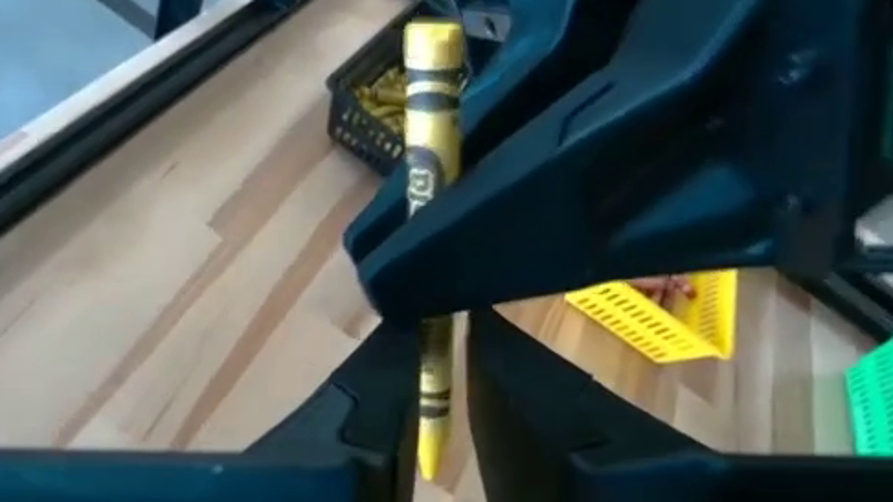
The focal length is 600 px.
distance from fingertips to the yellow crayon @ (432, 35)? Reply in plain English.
The gap between the jaw tips and the yellow crayon @ (432, 35) is about 0.053 meters.
